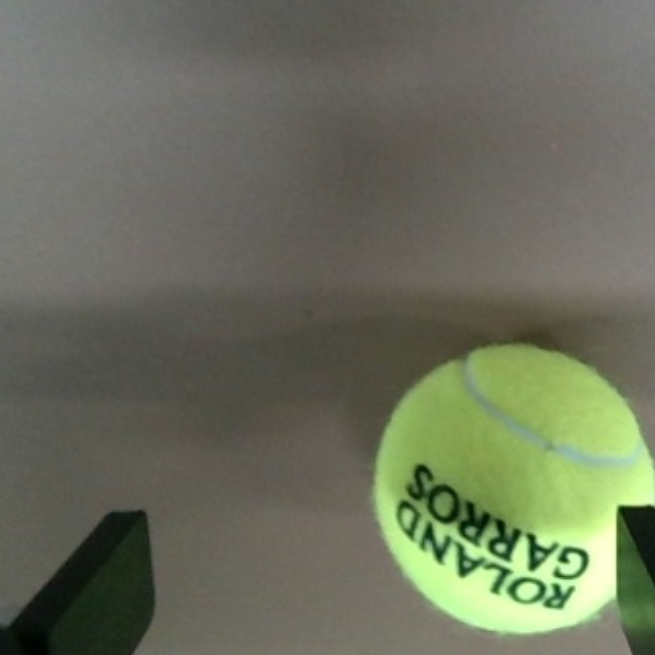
Input: Based on this wrist cam shot, is the tennis ball at pixel (511,454) left of where the TCP is now? (yes/no)
Output: no
Input: in gripper-cam coordinates, is the tennis ball at pixel (511,454) an up move or a down move?
Output: up
Input: Quick one: depth of the tennis ball at pixel (511,454)?
Output: around 6.8 in
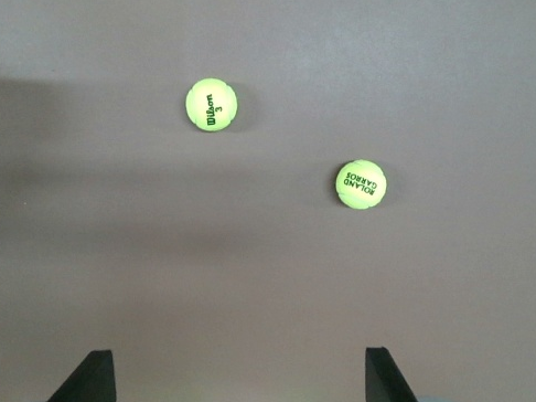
Input: Based on this wrist cam shot, is the tennis ball at pixel (211,102) left of where the TCP is now? (yes/no)
Output: yes
Input: in gripper-cam coordinates, is the tennis ball at pixel (211,102) an up move or a down move?
Output: up
Input: Quick one: depth of the tennis ball at pixel (211,102)?
Output: around 21.6 in
